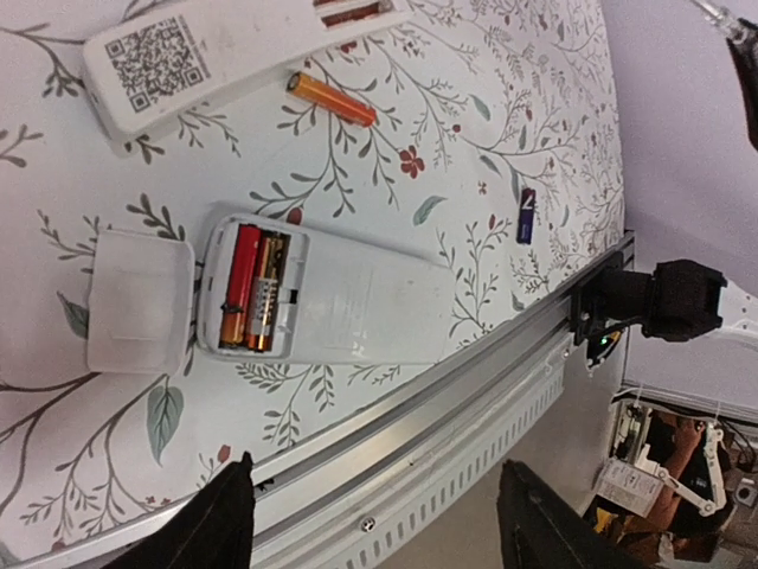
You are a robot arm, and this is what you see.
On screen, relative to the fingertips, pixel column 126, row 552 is lower.
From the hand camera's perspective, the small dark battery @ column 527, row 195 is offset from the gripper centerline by 2.0cm up.
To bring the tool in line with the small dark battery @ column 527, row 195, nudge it right.
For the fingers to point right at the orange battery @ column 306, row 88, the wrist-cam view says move up.
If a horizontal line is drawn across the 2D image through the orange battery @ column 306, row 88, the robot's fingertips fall below it.
